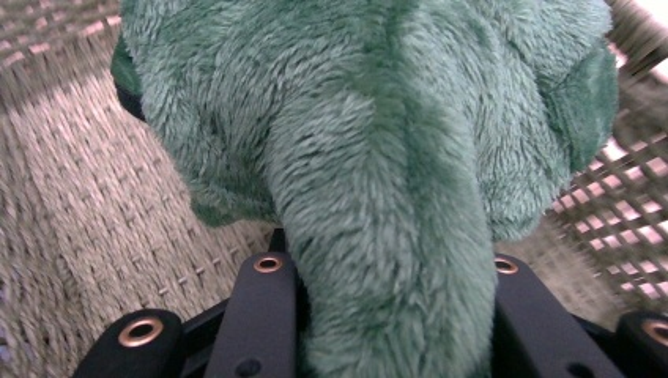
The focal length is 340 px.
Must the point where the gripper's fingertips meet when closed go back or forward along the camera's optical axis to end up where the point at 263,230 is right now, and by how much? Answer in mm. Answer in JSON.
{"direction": "forward", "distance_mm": 88}

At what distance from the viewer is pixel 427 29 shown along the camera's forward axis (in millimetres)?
69

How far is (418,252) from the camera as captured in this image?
61 millimetres

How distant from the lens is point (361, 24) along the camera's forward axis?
69 millimetres

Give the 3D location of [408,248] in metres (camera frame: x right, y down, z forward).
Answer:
(0.014, 0.011, 0.061)

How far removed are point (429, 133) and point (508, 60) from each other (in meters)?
0.031

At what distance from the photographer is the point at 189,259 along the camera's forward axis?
7.67 inches

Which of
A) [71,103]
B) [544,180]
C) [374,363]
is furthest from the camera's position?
[71,103]

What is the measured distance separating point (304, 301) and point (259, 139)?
0.119ft

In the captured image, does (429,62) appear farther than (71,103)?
No

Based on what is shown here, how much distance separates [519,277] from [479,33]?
0.054m

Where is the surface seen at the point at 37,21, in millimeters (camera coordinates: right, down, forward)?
(-191, -108, 219)

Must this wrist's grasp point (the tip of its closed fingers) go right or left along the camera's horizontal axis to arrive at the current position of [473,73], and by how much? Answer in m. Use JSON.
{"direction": "right", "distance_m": 0.020}

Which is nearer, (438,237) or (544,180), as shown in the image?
(438,237)

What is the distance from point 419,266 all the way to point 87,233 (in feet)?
0.687

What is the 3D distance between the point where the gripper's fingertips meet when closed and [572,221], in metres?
0.154

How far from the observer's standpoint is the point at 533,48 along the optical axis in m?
0.077

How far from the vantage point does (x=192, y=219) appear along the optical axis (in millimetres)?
202

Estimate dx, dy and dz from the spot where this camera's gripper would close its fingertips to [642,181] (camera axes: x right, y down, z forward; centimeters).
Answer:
(12.5, -0.9, 3.6)

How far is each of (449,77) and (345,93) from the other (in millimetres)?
22

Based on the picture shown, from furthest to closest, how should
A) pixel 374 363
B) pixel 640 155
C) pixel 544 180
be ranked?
1. pixel 640 155
2. pixel 544 180
3. pixel 374 363

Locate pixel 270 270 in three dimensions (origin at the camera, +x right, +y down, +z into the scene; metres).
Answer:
(-0.014, 0.018, 0.077)

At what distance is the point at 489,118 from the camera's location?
76 millimetres

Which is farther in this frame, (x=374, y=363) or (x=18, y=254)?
(x=18, y=254)

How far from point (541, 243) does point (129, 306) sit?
239 millimetres

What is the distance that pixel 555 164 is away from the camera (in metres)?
0.085

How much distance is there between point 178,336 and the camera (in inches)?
2.46
